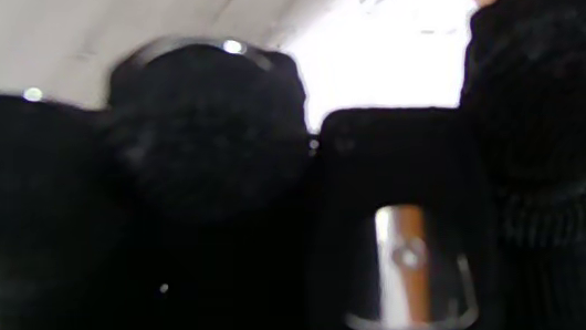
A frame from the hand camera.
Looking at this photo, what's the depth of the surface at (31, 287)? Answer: 82 mm.
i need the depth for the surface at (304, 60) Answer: 176 mm.
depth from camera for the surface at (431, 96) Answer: 243 mm.
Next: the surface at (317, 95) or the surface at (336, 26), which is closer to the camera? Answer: The surface at (336, 26).
